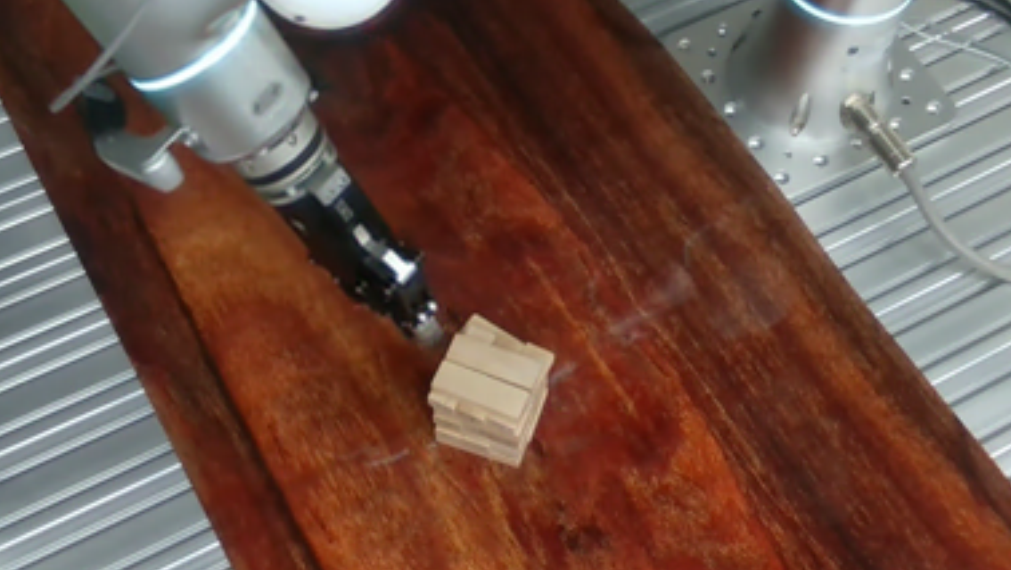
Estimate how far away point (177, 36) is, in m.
0.784
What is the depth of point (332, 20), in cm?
70.4
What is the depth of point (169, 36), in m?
0.782
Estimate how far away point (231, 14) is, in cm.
80.2
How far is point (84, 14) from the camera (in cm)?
77.6
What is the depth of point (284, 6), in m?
0.693
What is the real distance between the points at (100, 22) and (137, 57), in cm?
3.1
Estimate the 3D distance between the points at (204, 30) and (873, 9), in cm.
58.0
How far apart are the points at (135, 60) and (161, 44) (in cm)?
2.5
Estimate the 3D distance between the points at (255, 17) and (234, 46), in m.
0.041
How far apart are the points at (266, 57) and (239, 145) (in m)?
0.063
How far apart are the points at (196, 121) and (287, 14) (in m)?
0.162
